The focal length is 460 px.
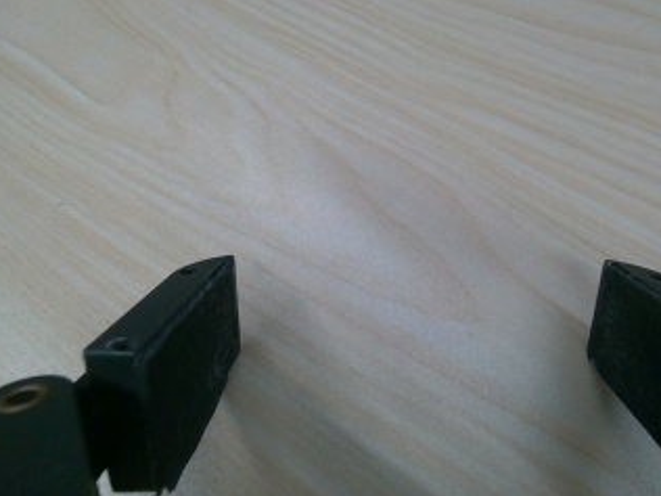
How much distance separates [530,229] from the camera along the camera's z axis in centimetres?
11.4

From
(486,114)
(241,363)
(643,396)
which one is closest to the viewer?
(643,396)

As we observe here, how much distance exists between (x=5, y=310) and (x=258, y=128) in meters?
0.079

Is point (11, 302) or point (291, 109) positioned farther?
point (291, 109)

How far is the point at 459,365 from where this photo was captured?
3.89 inches

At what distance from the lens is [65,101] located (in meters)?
0.149

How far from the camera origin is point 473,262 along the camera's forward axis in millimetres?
111

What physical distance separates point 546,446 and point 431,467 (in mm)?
24

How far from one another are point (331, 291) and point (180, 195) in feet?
0.167

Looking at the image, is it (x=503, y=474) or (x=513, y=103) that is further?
(x=513, y=103)

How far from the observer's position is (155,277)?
116mm

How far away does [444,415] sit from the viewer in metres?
0.094

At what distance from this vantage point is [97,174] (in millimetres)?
133

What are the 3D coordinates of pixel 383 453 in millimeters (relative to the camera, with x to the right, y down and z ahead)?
(11, 42, 91)

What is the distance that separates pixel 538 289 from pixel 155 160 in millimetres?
109

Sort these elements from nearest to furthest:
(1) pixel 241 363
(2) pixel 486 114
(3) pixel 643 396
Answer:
(3) pixel 643 396, (1) pixel 241 363, (2) pixel 486 114

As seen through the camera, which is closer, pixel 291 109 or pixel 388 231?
pixel 388 231

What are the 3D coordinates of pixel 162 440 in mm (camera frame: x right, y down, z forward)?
(-22, 26, 63)

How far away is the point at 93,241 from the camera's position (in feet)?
0.401

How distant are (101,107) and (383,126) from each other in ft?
0.287

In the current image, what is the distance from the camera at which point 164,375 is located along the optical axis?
0.063 meters

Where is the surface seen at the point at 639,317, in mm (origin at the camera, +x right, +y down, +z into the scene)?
(52, 12, 72)

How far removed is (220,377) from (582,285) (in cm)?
8.5
